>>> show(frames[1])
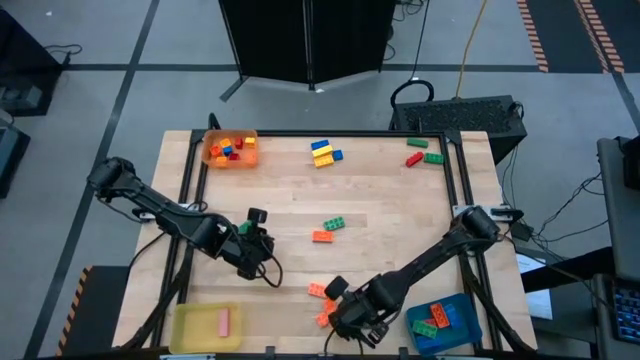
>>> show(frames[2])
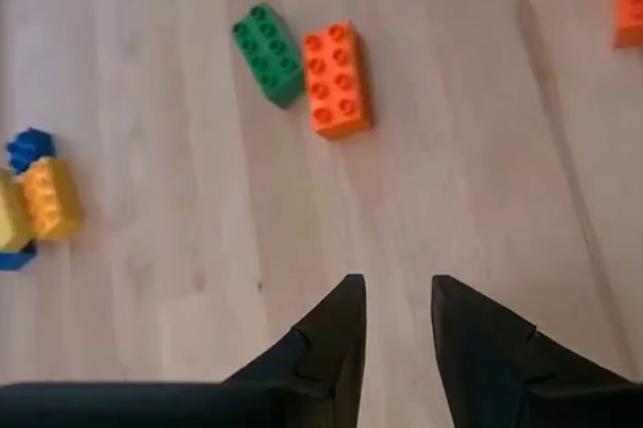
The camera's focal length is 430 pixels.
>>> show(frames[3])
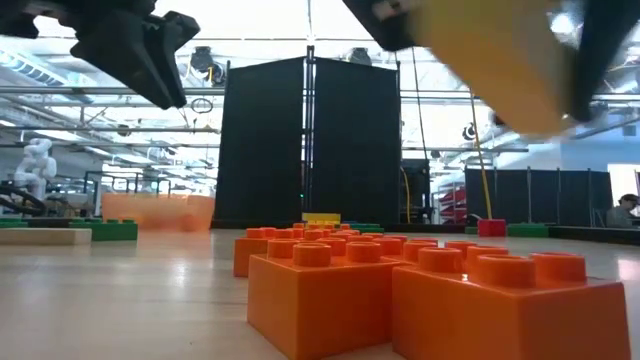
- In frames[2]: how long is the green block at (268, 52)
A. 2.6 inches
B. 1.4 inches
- A. 2.6 inches
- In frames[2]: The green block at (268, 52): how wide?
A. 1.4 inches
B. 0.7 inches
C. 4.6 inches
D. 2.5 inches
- A. 1.4 inches
